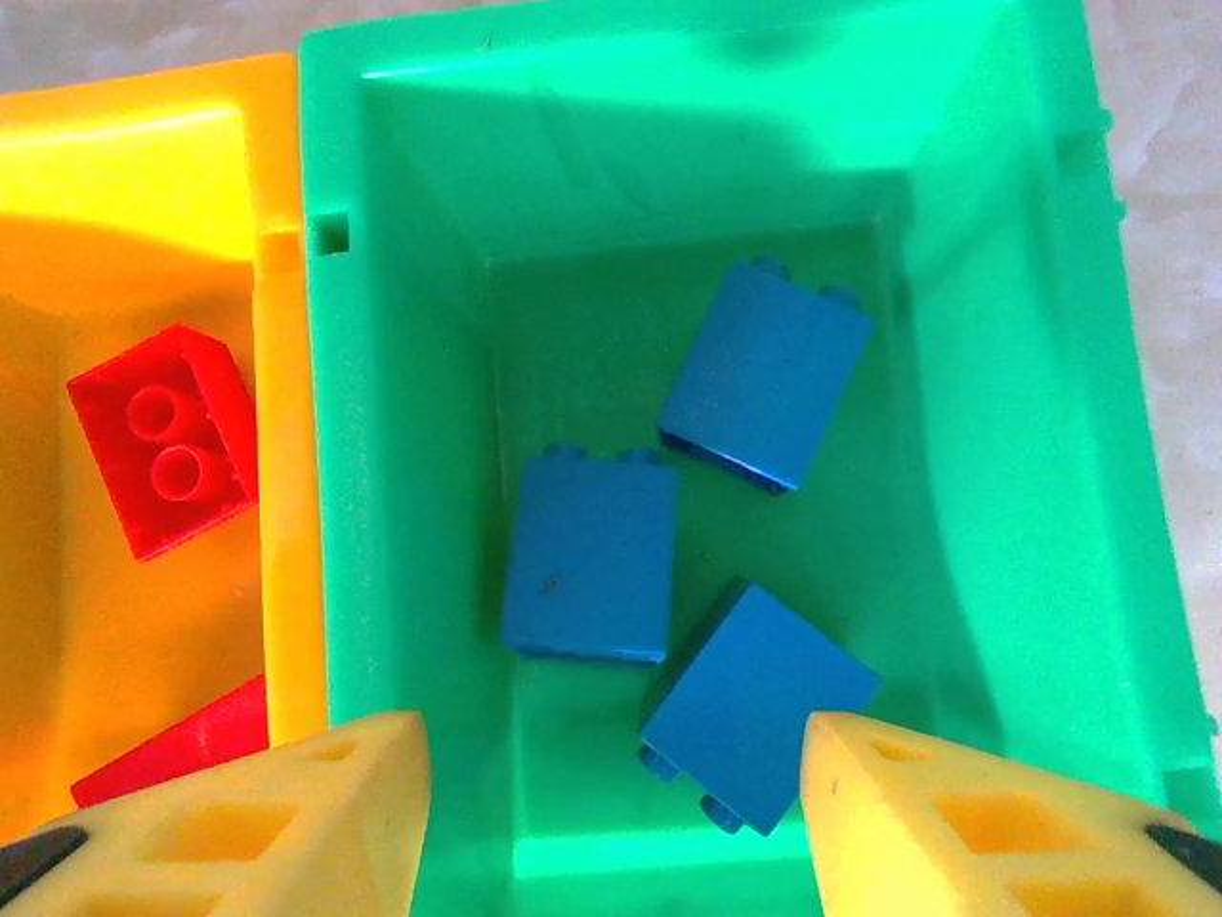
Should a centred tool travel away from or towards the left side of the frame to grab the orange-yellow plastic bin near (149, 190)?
towards
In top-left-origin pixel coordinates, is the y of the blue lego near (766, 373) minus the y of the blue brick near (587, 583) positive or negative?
negative
